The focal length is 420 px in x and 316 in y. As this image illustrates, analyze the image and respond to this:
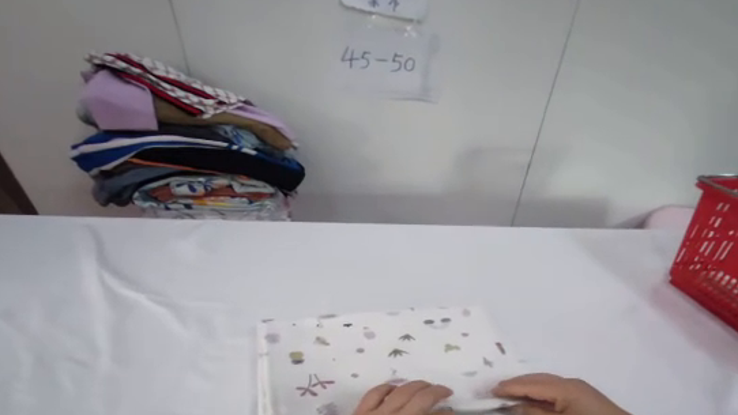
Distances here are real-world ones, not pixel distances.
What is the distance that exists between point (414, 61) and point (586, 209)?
1.012m

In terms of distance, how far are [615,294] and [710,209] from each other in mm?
218

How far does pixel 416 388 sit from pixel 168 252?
0.587 metres

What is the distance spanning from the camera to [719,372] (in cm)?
45.4

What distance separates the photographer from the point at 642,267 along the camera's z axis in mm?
763

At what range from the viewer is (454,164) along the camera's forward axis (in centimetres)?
146.1

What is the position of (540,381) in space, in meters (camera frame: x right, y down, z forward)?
(0.164, 0.217, 0.348)

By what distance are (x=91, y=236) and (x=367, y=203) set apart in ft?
2.713

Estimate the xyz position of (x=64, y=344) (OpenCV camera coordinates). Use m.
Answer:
(-0.371, 0.224, 0.523)

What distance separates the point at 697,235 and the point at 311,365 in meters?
0.655

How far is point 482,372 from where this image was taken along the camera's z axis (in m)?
0.422

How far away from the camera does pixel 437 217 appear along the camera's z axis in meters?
1.567

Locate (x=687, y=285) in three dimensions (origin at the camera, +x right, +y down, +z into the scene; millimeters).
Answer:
(552, 168, 654)

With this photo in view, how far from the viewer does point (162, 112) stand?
103.0cm

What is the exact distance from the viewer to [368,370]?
440 millimetres

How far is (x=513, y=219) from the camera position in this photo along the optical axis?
1.610 metres

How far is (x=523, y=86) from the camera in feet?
4.550
